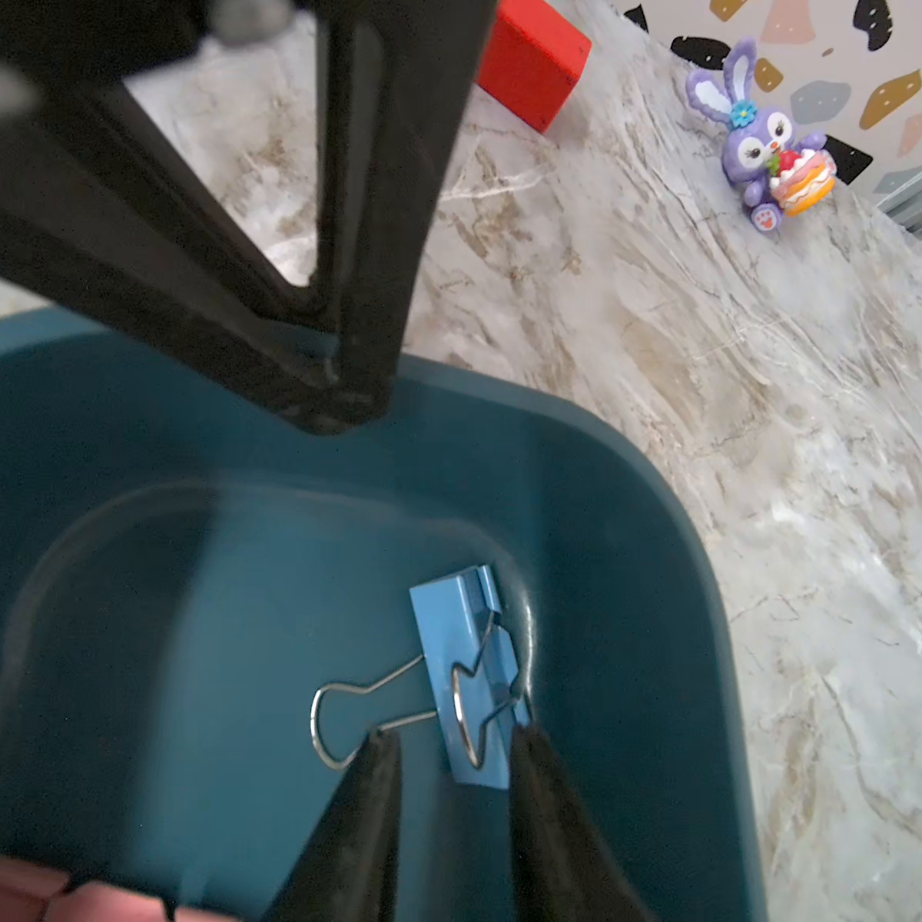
(1) To touch the red block at pixel <537, 52>, would the camera have to travel farther than the blue binder clip is from it?
A) no
B) yes
Solution: B)
(2) Suppose you skip the blue binder clip except when it is nearer the camera than the red block at pixel <537, 52>. Do you skip the blue binder clip?
A) no
B) yes
Solution: A)
(3) Which of the red block at pixel <537, 52> or the purple toy rabbit would come nearer the other if slid rightward in the camera's view?
A) the purple toy rabbit
B) the red block
Solution: B)
(4) Say the purple toy rabbit is blown leftward. Does it drift toward the middle or the edge of the image?
A) the edge
B) the middle
Solution: B)
